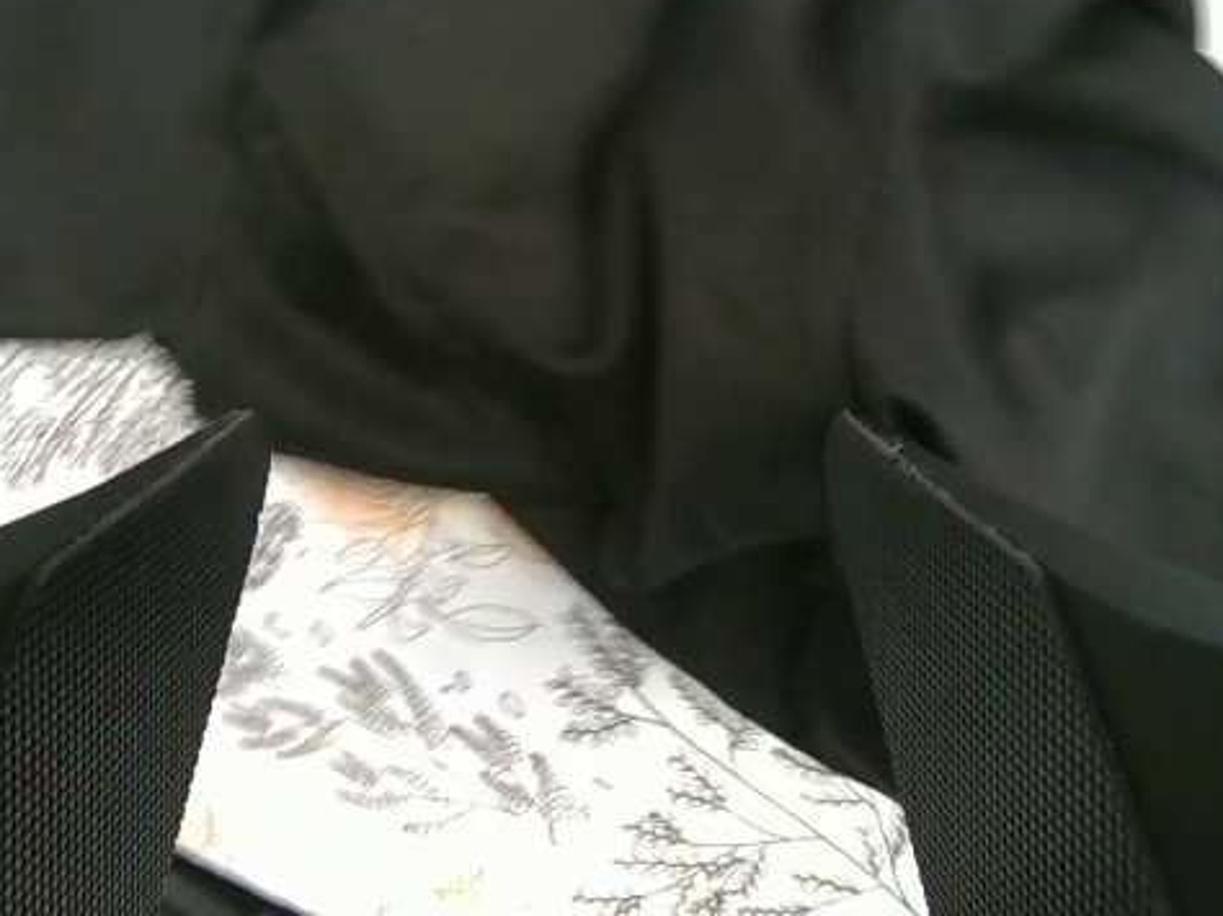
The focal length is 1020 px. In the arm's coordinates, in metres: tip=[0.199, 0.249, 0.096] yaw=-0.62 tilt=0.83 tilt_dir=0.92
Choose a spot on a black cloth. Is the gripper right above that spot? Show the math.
Black cloth: at (561, 114)
Going straight down, the gripper lands at: (538, 392)
Gap right in the image ≈ 0.004 m
Gap up in the image ≈ 0.055 m
Image right, in the arm's axes = (cos(yaw), sin(yaw)) = (cos(-0.62), sin(-0.62)) = (0.814, -0.581)
Image up, in the arm's axes = (-sin(yaw), cos(yaw)) = (0.581, 0.814)
Move = gap right × image right + gap up × image up = 0.004 × (0.814, -0.581) + 0.055 × (0.581, 0.814) = (0.035, 0.042) m
New position = tip + move = (0.199, 0.249) + (0.035, 0.042) = (0.234, 0.291) m
Distance to move = √(0.035² + 0.042²) = 0.055 m
Lined up (within 0.02 m)? 0.055 ≥ 0.02, so no
